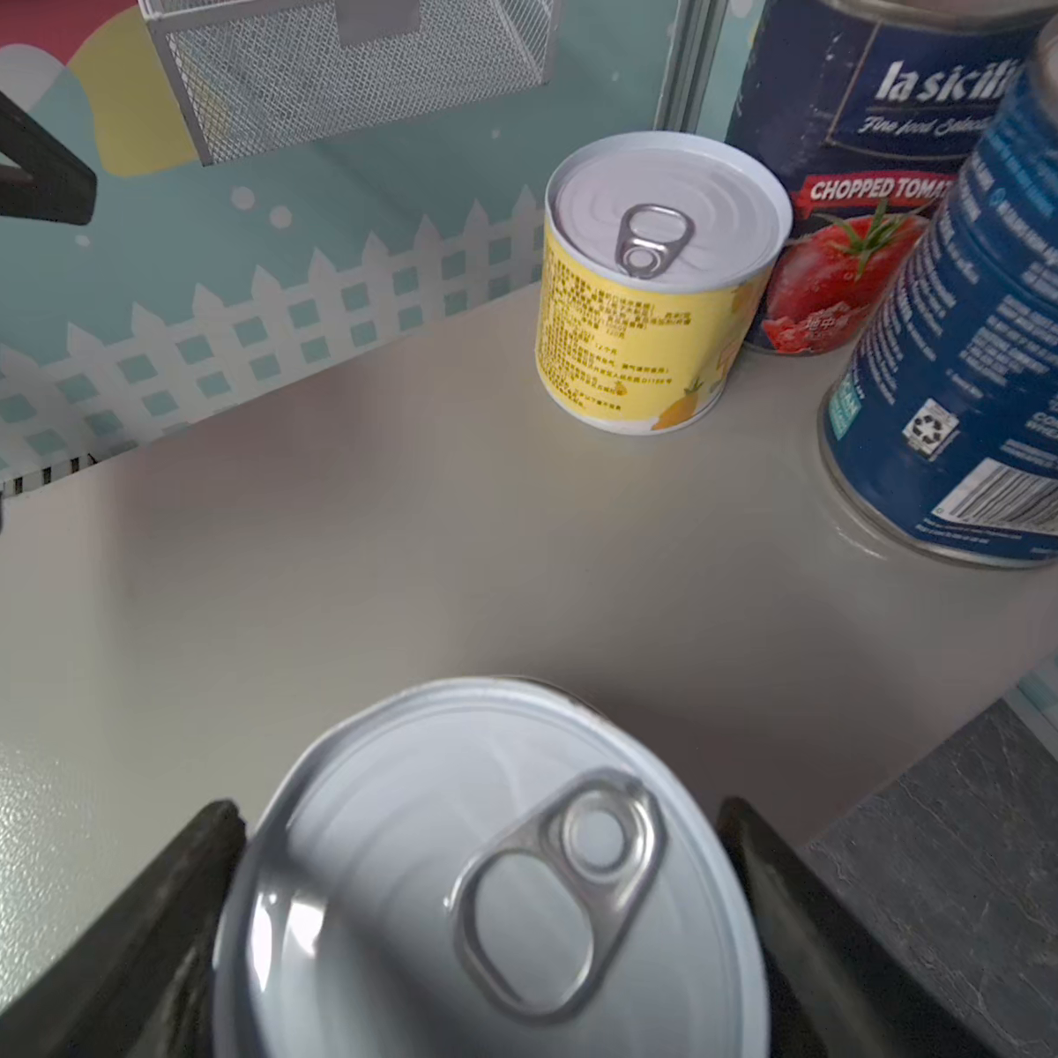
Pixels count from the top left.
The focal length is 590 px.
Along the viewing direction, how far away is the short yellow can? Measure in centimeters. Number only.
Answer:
18.6
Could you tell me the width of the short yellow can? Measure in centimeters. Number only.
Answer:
6.7
